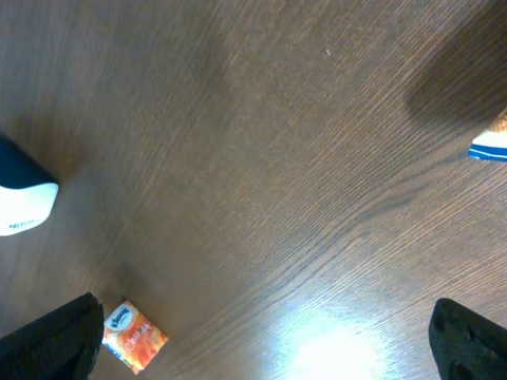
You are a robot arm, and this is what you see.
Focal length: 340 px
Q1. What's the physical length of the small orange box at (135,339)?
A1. About 7.6 centimeters.

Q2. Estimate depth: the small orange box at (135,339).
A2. 43.0 centimeters, roughly.

